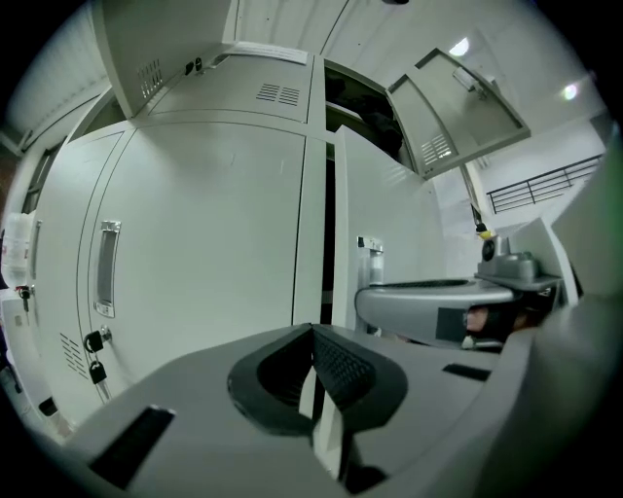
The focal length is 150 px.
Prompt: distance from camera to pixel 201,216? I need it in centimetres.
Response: 12.3 centimetres

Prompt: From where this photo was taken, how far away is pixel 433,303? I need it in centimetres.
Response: 6.4 centimetres

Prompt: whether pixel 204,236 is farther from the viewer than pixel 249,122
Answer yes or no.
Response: no

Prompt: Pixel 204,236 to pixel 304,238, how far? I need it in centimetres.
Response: 9.9 centimetres

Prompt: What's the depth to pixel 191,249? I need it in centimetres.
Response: 11.7 centimetres

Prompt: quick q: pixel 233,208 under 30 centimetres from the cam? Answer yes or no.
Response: yes

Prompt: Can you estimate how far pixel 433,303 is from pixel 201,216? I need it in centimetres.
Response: 19.5 centimetres

